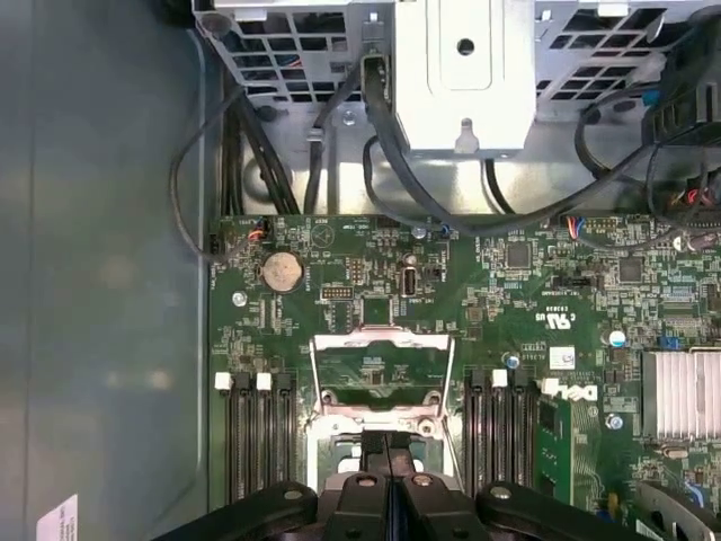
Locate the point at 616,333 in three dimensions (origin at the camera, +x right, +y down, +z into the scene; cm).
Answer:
(13.0, 2.9, 22.2)

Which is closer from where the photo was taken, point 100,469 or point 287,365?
point 100,469

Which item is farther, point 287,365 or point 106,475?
point 287,365

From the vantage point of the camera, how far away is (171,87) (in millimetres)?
196

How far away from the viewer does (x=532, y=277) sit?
0.760 ft

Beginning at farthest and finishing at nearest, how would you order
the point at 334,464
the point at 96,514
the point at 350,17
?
the point at 334,464 → the point at 350,17 → the point at 96,514

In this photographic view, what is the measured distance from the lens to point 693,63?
16.6 cm

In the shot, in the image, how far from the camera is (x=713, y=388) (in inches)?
8.58

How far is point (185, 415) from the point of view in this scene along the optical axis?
0.694 feet

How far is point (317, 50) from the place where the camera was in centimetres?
19.0

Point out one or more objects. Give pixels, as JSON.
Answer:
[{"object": "cpu cover", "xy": [383, 337]}]

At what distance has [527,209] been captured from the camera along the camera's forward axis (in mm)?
245

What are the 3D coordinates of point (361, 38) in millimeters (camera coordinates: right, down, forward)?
(1, -96, 180)

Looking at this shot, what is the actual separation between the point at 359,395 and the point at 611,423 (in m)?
0.13

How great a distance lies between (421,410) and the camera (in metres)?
0.23

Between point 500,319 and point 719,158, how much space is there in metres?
0.13

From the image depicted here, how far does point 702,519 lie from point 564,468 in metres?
0.05

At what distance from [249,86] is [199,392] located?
0.16 metres
